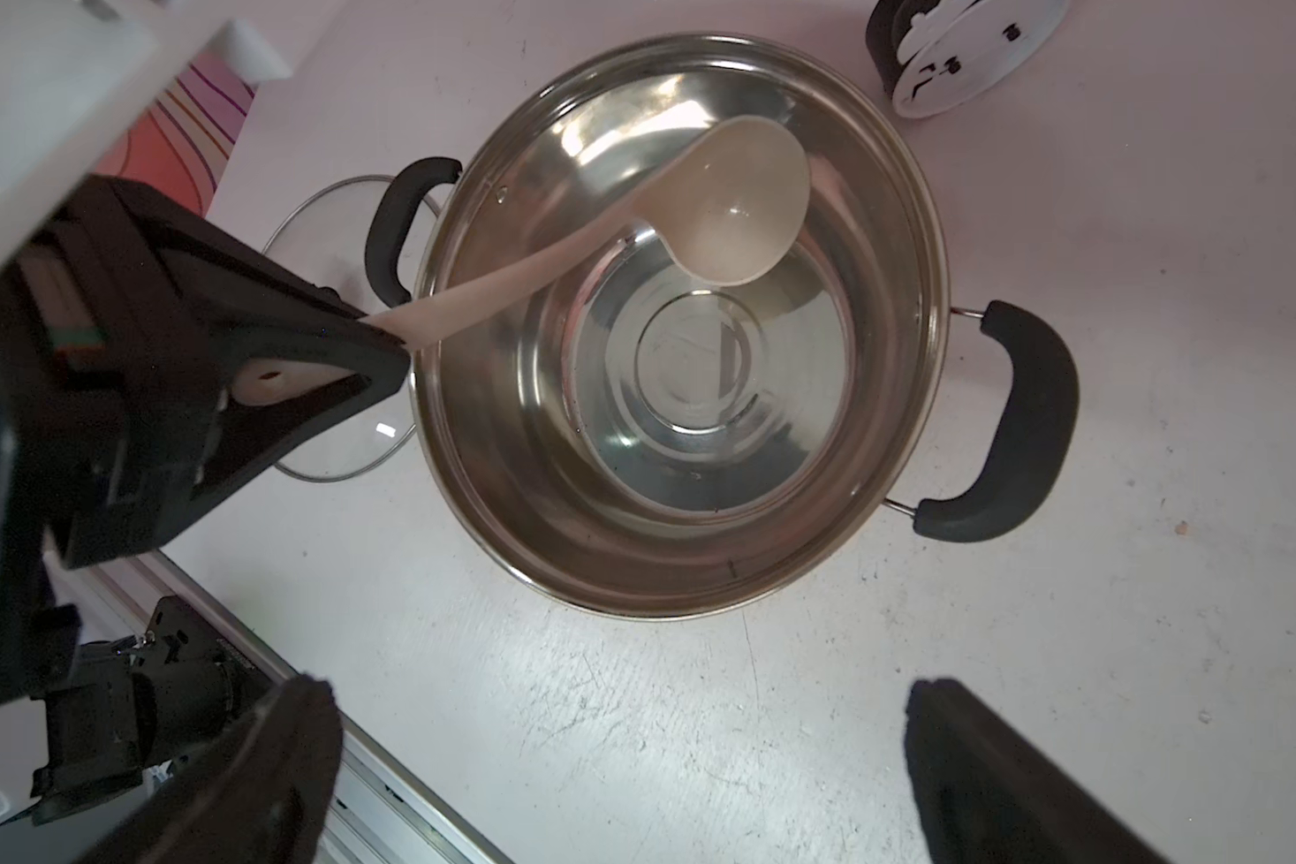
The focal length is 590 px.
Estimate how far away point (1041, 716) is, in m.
0.291
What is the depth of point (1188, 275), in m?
0.300
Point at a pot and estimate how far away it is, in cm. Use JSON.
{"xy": [670, 434], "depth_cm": 38.9}
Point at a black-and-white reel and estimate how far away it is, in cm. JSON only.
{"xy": [975, 3], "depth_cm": 27.5}
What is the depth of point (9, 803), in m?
0.332
